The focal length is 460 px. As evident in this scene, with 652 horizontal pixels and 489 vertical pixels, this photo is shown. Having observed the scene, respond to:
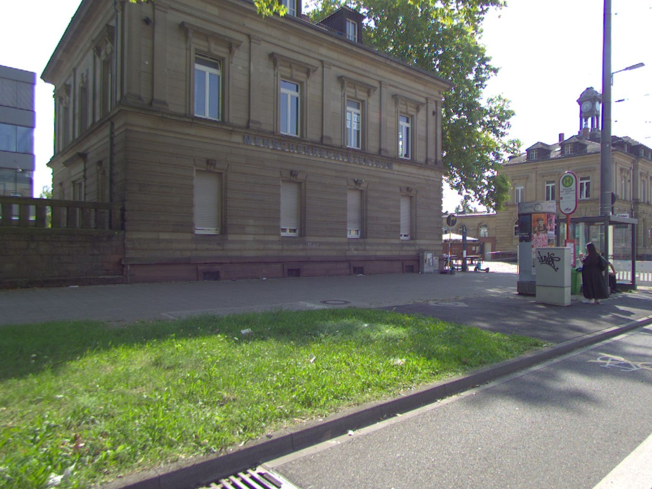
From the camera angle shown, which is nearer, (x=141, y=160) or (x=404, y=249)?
(x=141, y=160)

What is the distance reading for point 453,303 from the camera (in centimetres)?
1144

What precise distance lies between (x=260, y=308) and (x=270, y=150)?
9724 mm

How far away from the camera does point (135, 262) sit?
556 inches

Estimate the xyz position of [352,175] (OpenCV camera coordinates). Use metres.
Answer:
(1.16, -2.88, 19.83)

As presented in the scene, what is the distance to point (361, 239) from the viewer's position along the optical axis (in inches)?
798

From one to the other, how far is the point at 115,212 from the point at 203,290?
388cm

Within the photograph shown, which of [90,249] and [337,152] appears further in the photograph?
[337,152]

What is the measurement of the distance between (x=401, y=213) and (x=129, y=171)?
1283 centimetres

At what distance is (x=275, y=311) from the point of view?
8.64m

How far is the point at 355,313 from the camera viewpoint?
861 cm

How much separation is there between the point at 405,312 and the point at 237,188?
9162 mm

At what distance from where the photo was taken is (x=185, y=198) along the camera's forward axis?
15.2 metres

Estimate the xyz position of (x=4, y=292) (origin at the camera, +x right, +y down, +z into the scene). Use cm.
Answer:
(-789, 112, 1142)

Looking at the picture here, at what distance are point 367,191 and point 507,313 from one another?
11608mm

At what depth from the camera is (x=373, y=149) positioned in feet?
68.5

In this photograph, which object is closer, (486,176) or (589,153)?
(486,176)

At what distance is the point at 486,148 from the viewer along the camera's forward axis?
3324cm

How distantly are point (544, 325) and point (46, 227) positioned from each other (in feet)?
41.5

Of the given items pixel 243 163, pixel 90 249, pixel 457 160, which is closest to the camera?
pixel 90 249

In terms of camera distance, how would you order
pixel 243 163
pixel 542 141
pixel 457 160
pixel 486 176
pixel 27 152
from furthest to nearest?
pixel 542 141 → pixel 27 152 → pixel 486 176 → pixel 457 160 → pixel 243 163

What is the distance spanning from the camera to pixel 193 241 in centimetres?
1535

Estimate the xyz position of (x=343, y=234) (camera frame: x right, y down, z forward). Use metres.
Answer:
(0.78, -0.40, 19.57)
